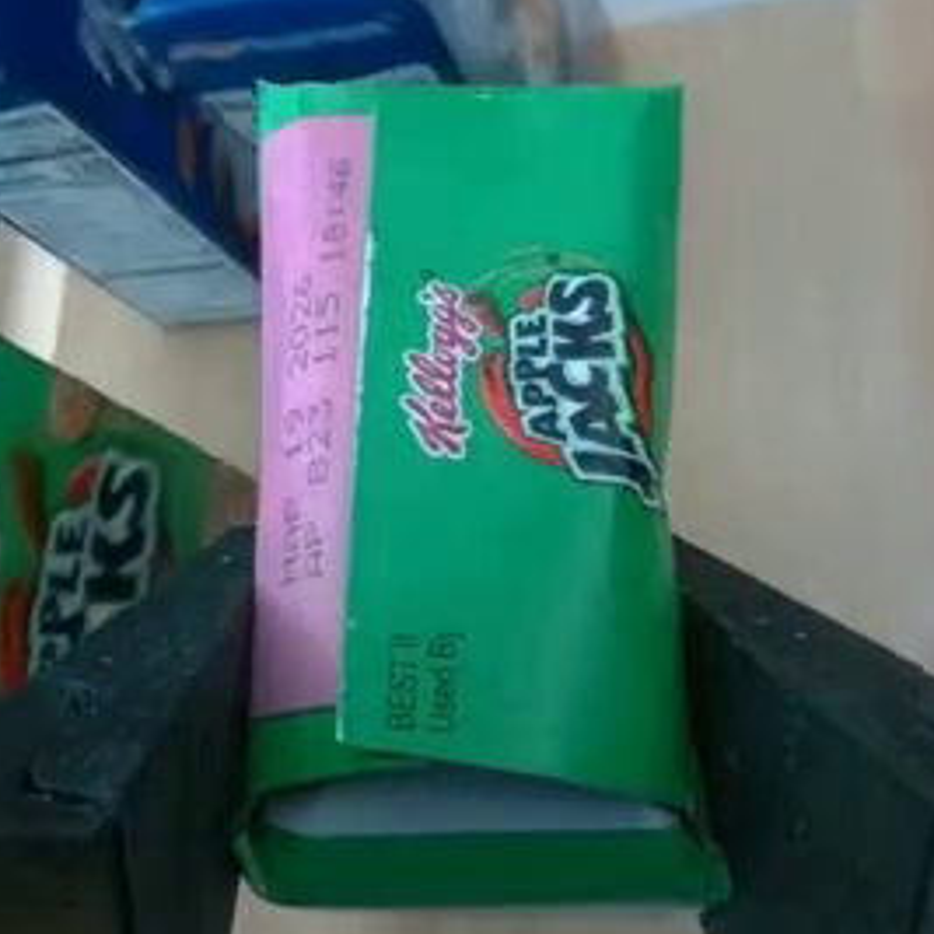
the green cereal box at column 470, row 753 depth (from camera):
8 cm
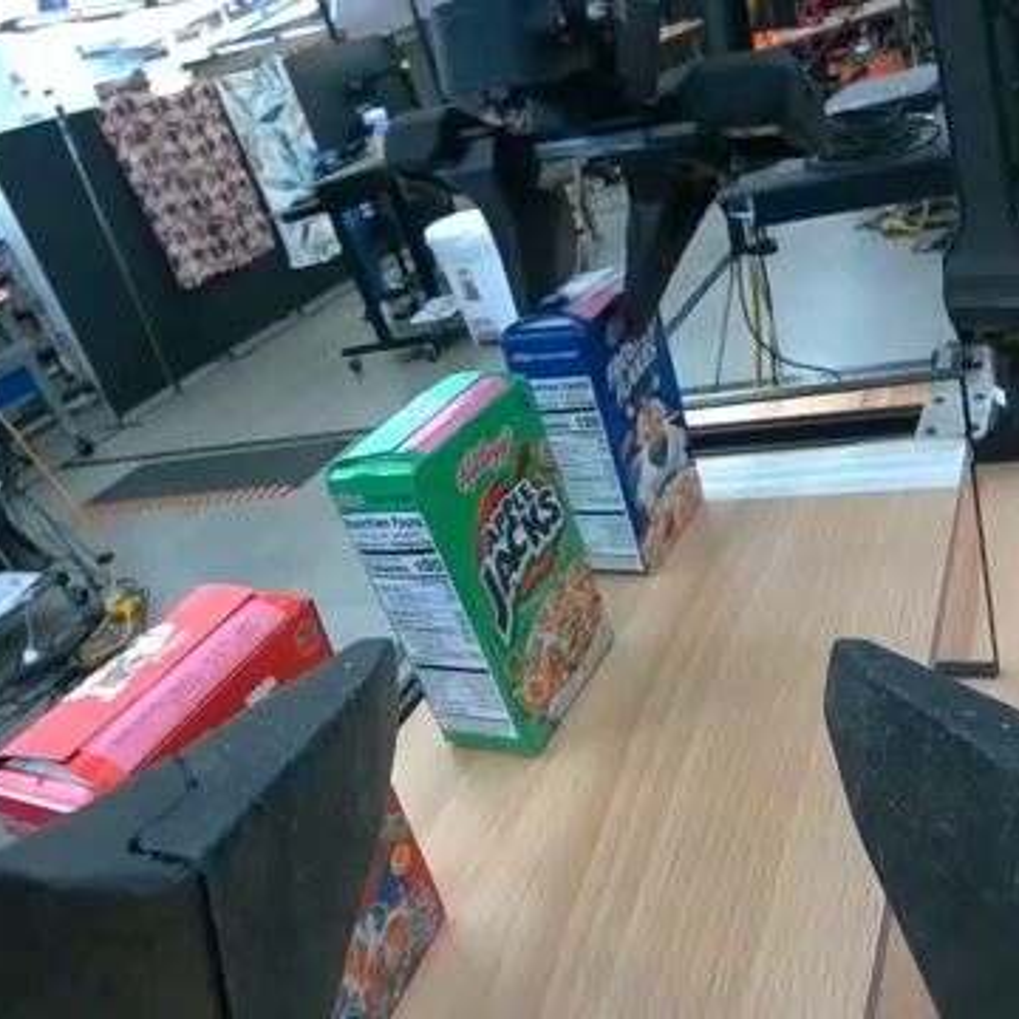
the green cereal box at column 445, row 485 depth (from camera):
29 cm
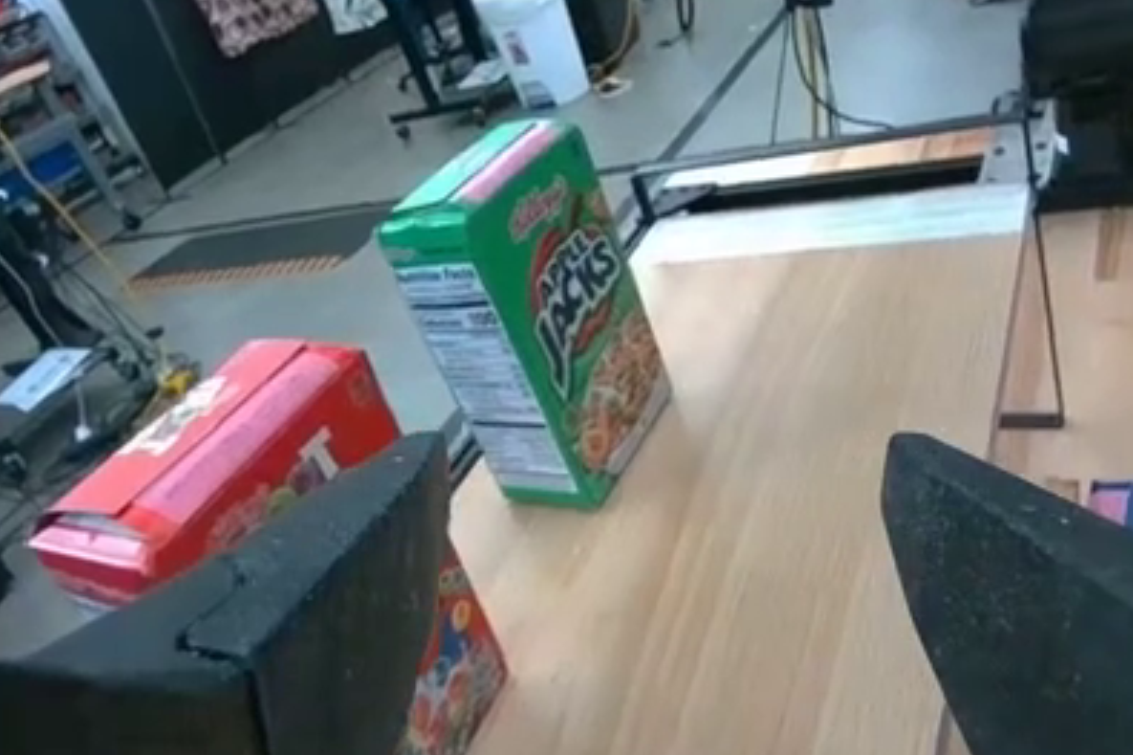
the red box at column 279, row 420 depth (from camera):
21 cm
